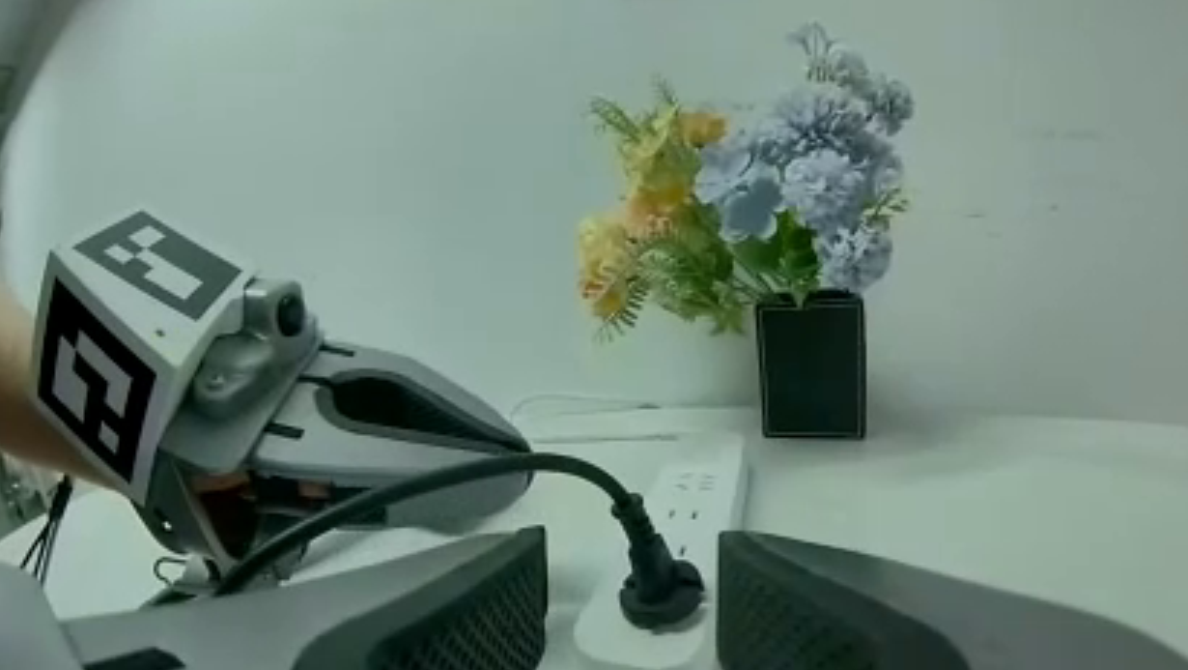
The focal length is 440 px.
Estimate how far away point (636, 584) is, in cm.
16.3
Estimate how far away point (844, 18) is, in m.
0.41
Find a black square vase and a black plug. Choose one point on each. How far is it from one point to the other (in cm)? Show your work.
Black square vase: pixel (809, 349), depth ≈ 34.8 cm
Black plug: pixel (662, 590), depth ≈ 15.5 cm
Gap in the image plane ≈ 16.2 cm
Depth gap = 34.8 − 15.5 = 19.3 cm
Total distance = √(gap in the image plane² + depth gap²) = √(16.2² + 19.3²) = 25.2 cm
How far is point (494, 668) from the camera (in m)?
0.08
